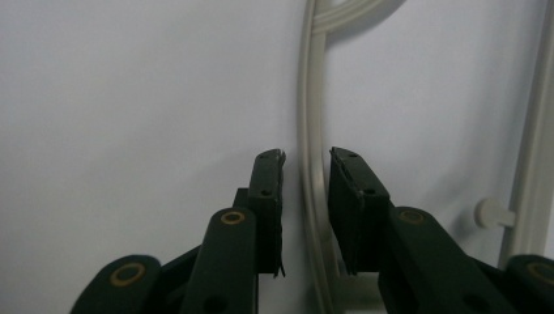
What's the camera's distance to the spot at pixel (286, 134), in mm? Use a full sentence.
The range from the camera to the spot at pixel (286, 134) is 105 mm.
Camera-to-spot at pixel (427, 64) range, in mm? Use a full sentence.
In this image, the depth of the spot at pixel (427, 64) is roughly 120 mm.
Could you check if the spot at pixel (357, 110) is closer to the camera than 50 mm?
No.
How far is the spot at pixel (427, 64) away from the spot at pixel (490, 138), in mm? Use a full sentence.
From the spot at pixel (427, 64) to the spot at pixel (490, 138) it is 39 mm.
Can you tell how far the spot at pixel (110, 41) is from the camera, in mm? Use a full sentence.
The estimated depth of the spot at pixel (110, 41) from the camera is 130 mm.
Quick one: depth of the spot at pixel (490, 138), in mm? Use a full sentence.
The distance from the camera to the spot at pixel (490, 138) comes out to 112 mm.
